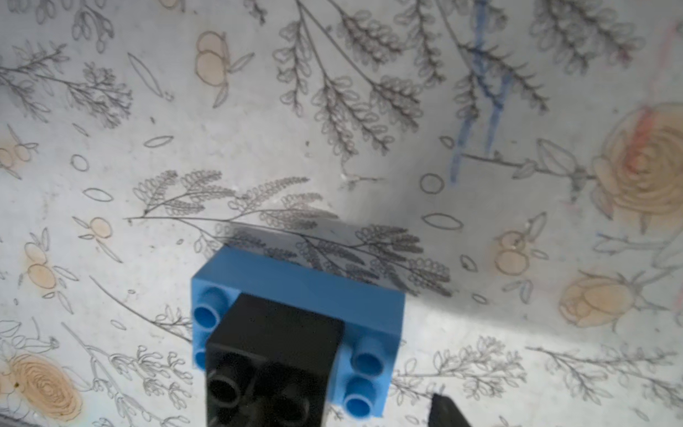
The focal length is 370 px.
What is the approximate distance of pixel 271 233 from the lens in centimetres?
12.2

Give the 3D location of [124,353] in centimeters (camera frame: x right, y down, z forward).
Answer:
(-9.2, 5.5, 16.1)

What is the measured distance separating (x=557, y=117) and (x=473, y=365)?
7.8cm

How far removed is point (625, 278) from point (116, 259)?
168mm

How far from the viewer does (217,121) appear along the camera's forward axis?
11.2cm

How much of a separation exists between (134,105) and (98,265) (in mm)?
65

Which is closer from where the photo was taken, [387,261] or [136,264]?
[387,261]

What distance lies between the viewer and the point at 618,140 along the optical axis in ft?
0.296

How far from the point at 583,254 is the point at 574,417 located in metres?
0.057

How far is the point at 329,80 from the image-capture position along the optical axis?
0.100 m

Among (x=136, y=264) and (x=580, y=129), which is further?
(x=136, y=264)

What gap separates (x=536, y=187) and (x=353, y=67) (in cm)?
5.7

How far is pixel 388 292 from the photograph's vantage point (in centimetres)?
11.8

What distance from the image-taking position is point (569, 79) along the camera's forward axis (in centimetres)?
8.7

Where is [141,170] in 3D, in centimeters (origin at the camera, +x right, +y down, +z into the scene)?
(-6.6, -1.3, 12.4)

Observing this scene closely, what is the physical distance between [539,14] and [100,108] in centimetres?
12.7

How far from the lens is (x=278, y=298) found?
0.357 feet

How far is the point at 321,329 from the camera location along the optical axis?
0.329 ft

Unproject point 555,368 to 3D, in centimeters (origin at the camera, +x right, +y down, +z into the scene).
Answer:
(6.8, 4.6, 11.8)

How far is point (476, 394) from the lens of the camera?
12.9 centimetres

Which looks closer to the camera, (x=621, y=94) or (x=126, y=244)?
(x=621, y=94)

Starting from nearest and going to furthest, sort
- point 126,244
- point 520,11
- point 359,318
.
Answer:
point 520,11 < point 359,318 < point 126,244

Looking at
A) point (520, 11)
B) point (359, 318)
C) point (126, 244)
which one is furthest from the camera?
point (126, 244)
